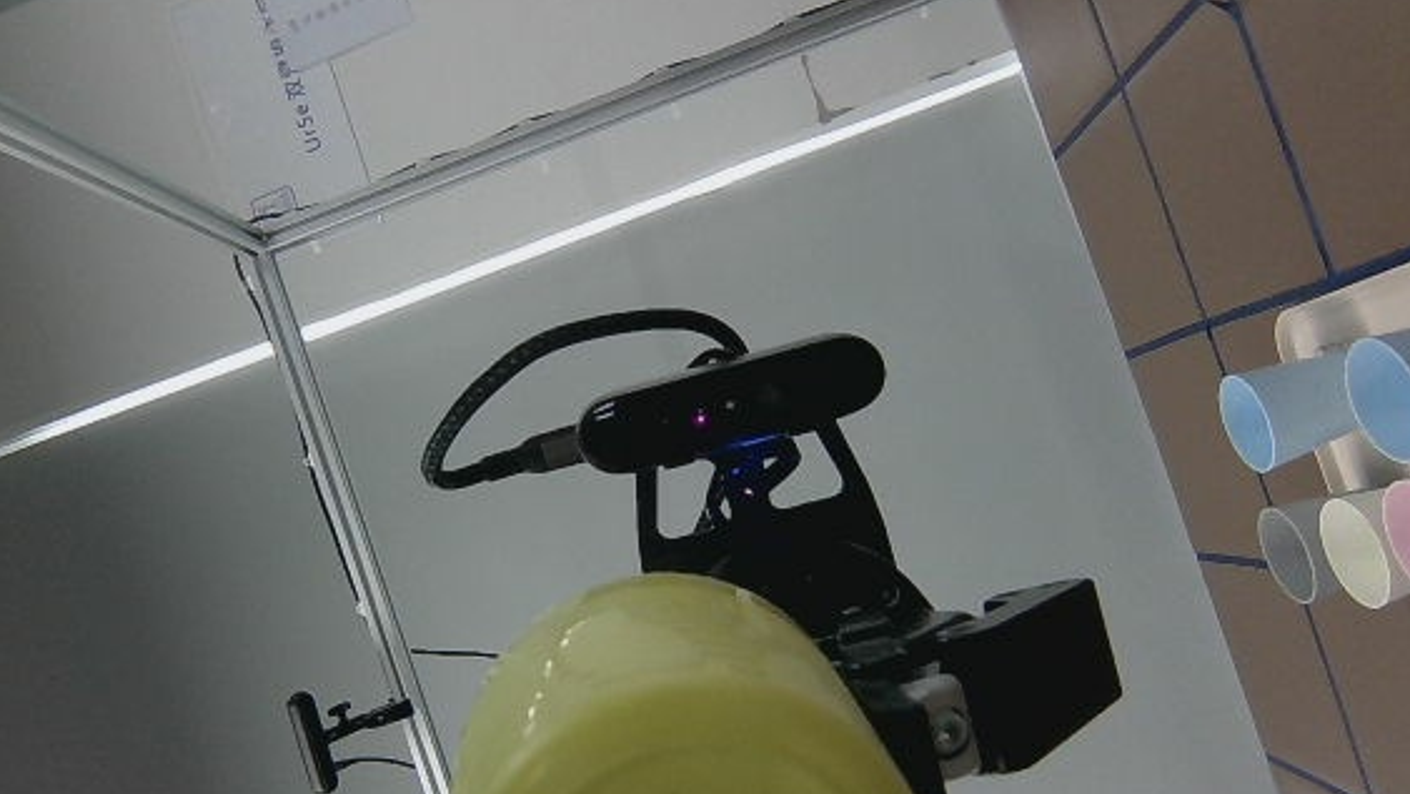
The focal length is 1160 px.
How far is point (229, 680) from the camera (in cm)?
248.2
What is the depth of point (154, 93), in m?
2.529
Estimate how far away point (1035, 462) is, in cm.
227.1
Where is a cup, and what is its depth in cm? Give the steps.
Pixel: (1286, 409)
Edge pixels: (1277, 364), (1297, 454)
Size in pixels = sqrt((1297 - 1277)^2 + (454 - 364)^2) = 92 px
Real size: about 6.7 cm
Distance = focal length * real size / size in pixels = 1160 * 6.7 / 92 = 84.5 cm
